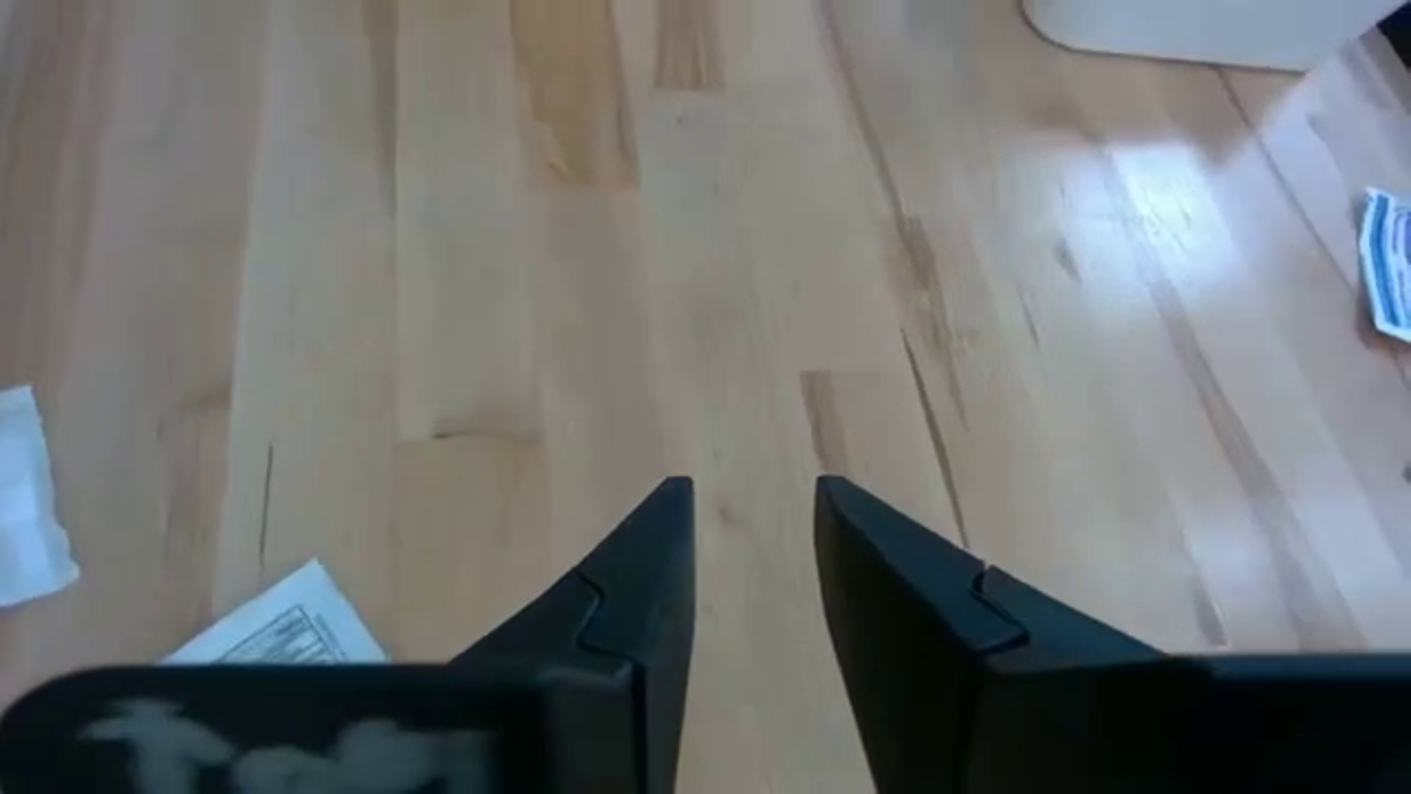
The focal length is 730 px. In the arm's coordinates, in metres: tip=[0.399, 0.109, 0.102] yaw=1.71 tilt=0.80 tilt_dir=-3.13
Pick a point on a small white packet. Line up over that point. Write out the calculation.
Small white packet: pixel (36, 563)
Going straight down, the gripper lands at: (689, 620)
Gap right in the image ≈ -0.170 m
Gap up in the image ≈ 0.008 m
Image right, in the arm's axes = (cos(yaw), sin(yaw)) = (cos(1.71), sin(1.71)) = (-0.139, 0.990)
Image up, in the arm's axes = (-sin(yaw), cos(yaw)) = (-0.990, -0.139)
Move = gap right × image right + gap up × image up = -0.170 × (-0.139, 0.990) + 0.008 × (-0.990, -0.139) = (0.016, -0.169) m
Target = tip + move = (0.399, 0.109) + (0.016, -0.169) = (0.415, -0.060) m
Length of the move = √(0.016² + (-0.169)²) = 0.170 m
Lined up before moving (within 0.02 m)? 0.170 ≥ 0.02, so no
